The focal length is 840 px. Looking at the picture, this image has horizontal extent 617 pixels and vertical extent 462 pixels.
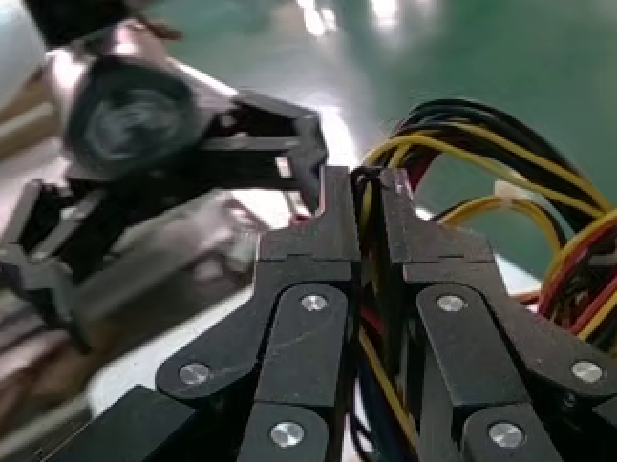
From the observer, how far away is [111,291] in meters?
2.149

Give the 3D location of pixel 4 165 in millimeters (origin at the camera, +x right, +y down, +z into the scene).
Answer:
(-741, -162, 2021)

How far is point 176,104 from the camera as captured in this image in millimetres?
392

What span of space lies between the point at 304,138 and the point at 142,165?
7.6cm

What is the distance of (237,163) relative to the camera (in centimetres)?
37.9

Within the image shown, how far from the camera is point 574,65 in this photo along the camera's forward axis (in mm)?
3188

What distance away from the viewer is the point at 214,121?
392 mm

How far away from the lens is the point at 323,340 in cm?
10.9

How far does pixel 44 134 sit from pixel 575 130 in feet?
5.640

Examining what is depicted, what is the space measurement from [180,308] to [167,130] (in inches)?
64.02

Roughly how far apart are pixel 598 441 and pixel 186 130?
311 millimetres

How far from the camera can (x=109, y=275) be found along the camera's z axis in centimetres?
223.6

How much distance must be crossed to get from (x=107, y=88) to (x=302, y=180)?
108 mm

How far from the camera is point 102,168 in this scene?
15.09 inches

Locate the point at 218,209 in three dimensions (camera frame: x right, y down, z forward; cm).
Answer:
(-25.1, -6.3, 232.3)

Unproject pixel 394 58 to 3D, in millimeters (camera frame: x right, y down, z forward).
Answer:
(400, -812, 3869)

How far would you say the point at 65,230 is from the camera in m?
0.361
